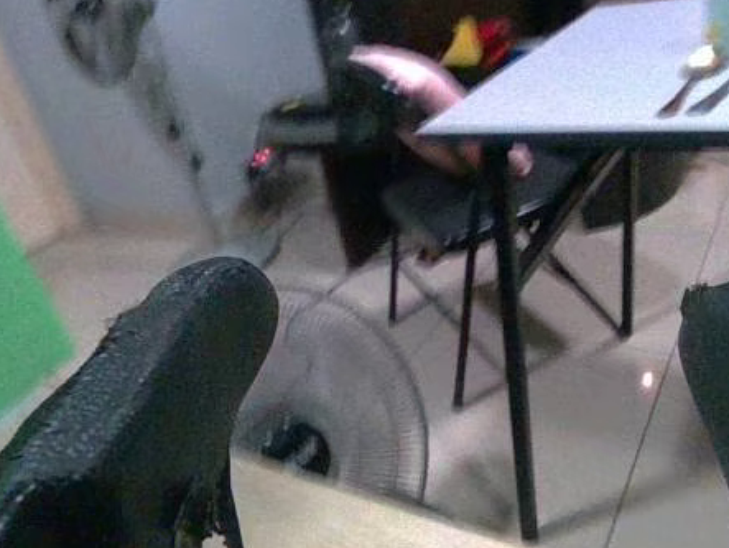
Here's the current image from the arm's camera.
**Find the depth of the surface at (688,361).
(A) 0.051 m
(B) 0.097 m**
B

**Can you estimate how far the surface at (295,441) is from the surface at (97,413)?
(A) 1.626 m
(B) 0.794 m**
B

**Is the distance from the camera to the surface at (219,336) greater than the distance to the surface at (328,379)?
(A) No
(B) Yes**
A

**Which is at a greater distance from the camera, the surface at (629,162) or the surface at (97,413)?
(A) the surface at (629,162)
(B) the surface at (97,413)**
A

